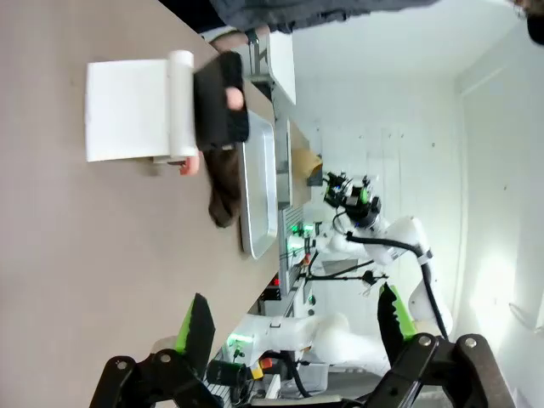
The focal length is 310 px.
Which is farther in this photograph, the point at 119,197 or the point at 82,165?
the point at 119,197

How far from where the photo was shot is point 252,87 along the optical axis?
0.830m

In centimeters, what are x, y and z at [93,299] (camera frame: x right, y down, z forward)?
(-18.6, 8.0, 26.4)

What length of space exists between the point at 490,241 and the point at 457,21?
2191 mm

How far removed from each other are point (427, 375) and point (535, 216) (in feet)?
8.806

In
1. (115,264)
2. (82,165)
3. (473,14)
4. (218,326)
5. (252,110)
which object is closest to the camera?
(82,165)

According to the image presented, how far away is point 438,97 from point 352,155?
138.7 cm

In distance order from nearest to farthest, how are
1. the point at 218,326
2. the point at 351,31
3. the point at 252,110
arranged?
the point at 218,326 → the point at 252,110 → the point at 351,31

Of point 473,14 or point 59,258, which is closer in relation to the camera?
point 59,258

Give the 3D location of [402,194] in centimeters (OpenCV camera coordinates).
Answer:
(158.6, -33.4, 367.5)

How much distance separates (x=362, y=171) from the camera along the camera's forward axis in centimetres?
381.1

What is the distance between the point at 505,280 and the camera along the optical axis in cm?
232.0

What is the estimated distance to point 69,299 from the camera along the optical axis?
23.3 cm

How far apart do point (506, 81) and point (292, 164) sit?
2186 mm

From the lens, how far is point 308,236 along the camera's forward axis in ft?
8.270

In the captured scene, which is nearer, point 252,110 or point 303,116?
point 252,110

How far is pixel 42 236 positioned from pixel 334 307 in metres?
4.007

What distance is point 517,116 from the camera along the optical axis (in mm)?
1998

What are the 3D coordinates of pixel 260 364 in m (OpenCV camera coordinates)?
(-0.068, 0.567, 1.122)

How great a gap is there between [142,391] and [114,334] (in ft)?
0.829

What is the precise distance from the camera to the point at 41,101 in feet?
0.640

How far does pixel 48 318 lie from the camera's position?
0.205 m

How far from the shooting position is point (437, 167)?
3.468 metres
